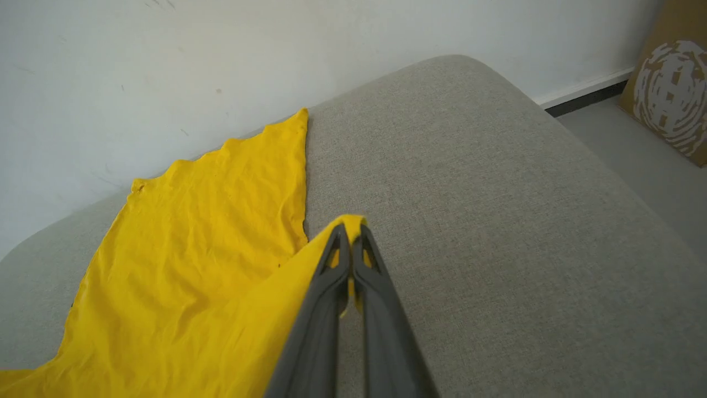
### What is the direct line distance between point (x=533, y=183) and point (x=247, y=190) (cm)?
roughly 32.5 cm

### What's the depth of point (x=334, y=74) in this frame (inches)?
Depth: 21.5 in.

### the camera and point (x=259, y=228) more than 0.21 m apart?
Yep

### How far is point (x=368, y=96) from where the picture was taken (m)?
Roughly 0.427 m.

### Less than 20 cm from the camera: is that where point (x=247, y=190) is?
Nope

